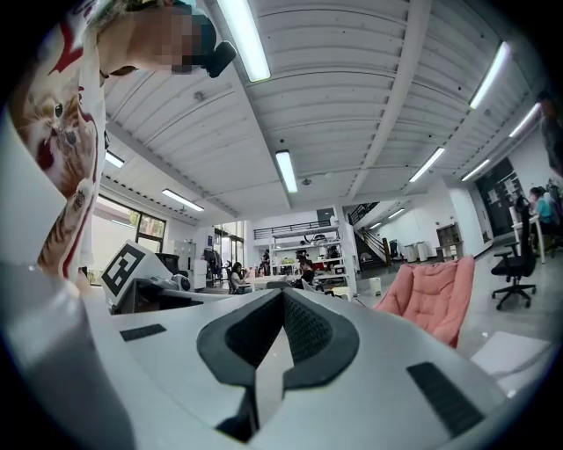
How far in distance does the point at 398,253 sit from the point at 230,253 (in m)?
6.94

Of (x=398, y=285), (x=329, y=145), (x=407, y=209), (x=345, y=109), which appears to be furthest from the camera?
(x=407, y=209)

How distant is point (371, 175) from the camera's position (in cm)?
290.4

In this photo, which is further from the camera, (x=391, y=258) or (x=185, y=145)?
(x=391, y=258)

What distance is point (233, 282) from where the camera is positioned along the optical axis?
2.56 metres

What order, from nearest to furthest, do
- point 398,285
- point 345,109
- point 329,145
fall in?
point 398,285 < point 345,109 < point 329,145

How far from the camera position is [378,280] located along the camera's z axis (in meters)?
2.49

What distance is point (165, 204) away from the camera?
10.836ft

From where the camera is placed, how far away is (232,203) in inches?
145.97

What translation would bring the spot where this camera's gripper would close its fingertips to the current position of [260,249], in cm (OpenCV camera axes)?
(-82.0, 86.0, 454.2)

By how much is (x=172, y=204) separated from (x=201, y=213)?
3.095ft

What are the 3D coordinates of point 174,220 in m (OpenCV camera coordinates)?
(-3.645, -0.117, 3.691)

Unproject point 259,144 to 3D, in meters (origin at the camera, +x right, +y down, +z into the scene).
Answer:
(-0.366, -1.165, 1.765)

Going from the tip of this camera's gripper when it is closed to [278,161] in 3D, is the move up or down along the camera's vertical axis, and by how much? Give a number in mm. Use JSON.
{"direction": "up", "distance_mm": 1000}

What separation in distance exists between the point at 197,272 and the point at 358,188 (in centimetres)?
566.0

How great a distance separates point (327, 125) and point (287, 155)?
79.4cm

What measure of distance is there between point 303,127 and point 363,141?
1138mm

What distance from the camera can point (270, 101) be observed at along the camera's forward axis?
1.31 meters

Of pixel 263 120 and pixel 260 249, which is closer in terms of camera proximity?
pixel 263 120

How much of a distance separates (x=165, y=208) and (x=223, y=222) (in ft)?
6.59

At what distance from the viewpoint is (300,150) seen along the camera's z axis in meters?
2.17

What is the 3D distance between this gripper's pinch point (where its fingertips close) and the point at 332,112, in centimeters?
221.6

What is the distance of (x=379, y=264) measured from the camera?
465.0 cm

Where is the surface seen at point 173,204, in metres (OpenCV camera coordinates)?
(-3.388, -0.596, 3.371)

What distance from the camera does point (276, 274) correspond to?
3390 mm

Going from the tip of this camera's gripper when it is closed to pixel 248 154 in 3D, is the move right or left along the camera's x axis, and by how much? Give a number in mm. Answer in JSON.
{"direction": "left", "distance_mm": 600}
